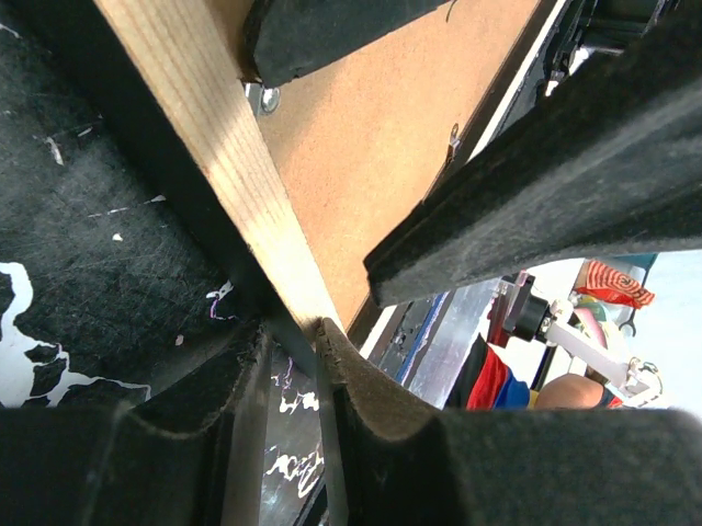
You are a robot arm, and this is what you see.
The distance from the camera to pixel (181, 29) is 6.3 cm.
Relative to the camera, pixel (8, 150) sits at a depth of 6.5 cm.
Taking depth into account, pixel (78, 166) and pixel (8, 150) are 1.2 cm apart.
Relative to the camera, pixel (668, 309) sits at a depth of 256.9 cm.
The camera is separated from pixel (78, 166) by 7.7 cm.
